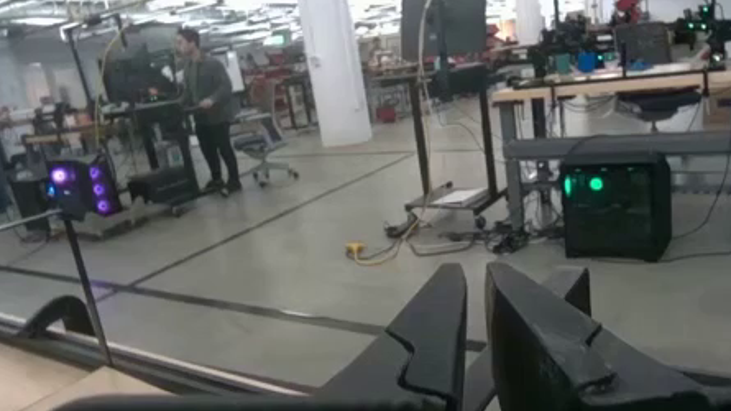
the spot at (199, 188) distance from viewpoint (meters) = 4.86
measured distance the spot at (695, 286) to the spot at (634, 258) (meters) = 0.39
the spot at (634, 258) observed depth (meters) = 2.43
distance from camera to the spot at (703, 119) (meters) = 2.70
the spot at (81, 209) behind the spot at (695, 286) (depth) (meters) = 2.28
